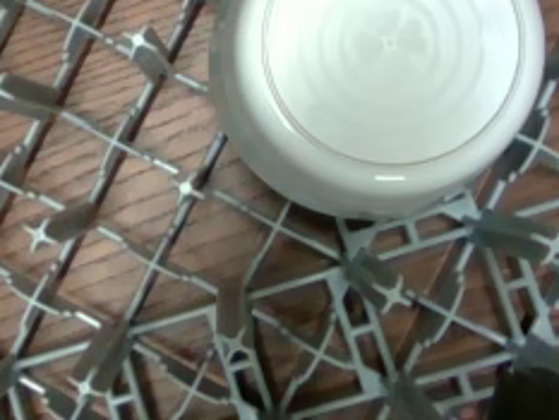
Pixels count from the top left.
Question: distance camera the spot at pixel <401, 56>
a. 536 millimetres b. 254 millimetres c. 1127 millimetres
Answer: b.

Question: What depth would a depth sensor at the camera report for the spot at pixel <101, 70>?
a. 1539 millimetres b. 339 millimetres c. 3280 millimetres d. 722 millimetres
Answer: b.

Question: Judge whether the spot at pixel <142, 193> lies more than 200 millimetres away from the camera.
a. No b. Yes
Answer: b.

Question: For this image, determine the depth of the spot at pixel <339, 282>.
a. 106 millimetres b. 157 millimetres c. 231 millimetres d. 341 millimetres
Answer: d.

